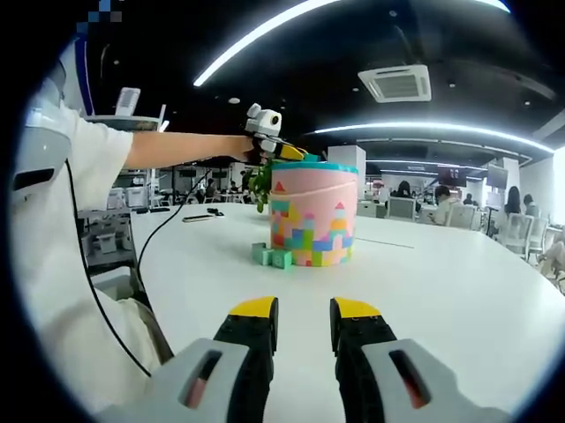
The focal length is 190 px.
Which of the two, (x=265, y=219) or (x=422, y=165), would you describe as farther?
(x=422, y=165)

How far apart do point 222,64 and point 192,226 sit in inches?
92.09

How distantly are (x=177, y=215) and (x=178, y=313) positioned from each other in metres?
0.988

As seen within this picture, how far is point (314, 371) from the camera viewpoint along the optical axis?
114mm

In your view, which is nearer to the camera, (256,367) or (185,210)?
(256,367)

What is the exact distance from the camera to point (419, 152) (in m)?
4.519

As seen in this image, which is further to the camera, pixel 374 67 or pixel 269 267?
pixel 374 67

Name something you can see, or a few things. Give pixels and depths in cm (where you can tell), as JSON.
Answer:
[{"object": "hanging cable", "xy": [150, 236]}, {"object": "phone", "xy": [196, 218], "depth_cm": 81.1}, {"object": "white table", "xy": [440, 291], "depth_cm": 21.8}, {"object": "plant", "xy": [259, 187], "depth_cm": 85.0}, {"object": "pink bucket", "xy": [312, 220], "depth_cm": 34.6}]

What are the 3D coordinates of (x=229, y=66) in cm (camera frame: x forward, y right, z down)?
(194.8, -98.0, -219.3)

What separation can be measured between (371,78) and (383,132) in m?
2.707

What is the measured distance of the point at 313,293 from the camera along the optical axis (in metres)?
0.257

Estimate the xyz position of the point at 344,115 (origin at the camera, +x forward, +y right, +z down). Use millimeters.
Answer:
(3424, 1024, -2113)

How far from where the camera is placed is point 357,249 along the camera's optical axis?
0.478m

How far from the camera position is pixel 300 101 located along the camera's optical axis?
308.6 centimetres

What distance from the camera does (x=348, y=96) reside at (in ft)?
8.842

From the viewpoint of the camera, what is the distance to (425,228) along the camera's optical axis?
78.8cm

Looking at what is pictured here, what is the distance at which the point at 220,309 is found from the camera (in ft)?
0.644

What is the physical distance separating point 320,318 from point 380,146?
5977 millimetres
